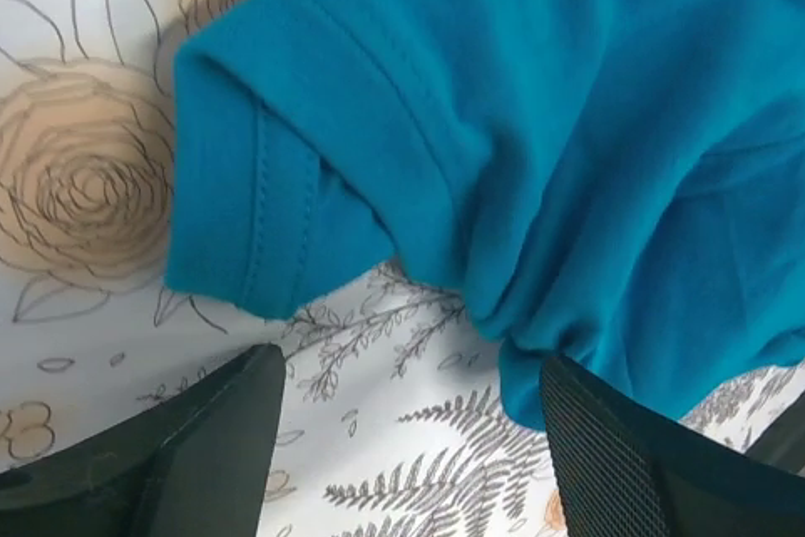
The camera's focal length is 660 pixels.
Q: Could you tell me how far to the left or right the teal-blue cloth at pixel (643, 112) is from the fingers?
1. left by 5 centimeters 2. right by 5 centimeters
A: 2. right by 5 centimeters
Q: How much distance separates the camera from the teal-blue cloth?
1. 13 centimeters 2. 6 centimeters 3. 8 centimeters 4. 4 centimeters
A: 1. 13 centimeters
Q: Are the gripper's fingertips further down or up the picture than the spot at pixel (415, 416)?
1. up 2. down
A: 1. up
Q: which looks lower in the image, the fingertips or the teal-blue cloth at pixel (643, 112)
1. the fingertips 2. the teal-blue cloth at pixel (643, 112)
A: 1. the fingertips
